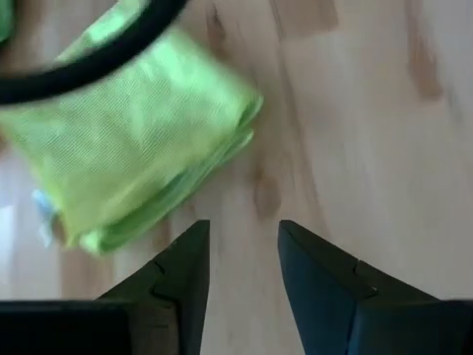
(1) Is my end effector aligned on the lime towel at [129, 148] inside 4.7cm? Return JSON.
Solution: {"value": false}
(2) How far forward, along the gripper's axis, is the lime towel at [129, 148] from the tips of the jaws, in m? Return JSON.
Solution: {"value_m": 0.089}
